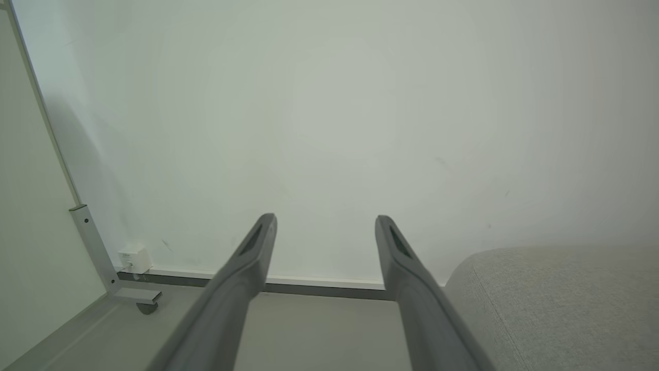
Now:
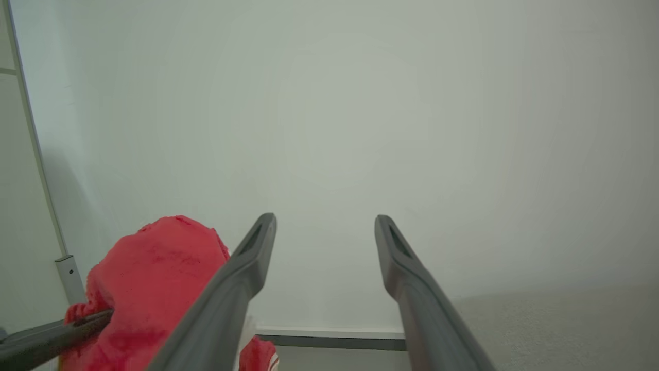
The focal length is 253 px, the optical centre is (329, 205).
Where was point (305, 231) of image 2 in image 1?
[319, 182]
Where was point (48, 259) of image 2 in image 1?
[62, 208]
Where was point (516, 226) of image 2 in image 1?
[548, 180]
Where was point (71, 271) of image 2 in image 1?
[86, 220]
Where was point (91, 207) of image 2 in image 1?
[100, 157]
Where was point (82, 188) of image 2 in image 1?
[89, 137]
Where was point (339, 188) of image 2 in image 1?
[357, 135]
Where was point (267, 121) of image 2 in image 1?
[279, 57]
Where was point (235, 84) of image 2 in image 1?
[242, 13]
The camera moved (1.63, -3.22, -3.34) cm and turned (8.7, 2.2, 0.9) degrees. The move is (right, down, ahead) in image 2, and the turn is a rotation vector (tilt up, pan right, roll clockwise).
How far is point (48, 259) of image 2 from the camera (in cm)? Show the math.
Same point in image 1: (62, 208)
Lens distortion: too large to triangulate
Estimated depth ≈ 67.4 cm
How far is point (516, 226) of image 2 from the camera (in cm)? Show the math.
Same point in image 1: (548, 180)
Lens distortion: too large to triangulate
Estimated depth ≈ 64.3 cm
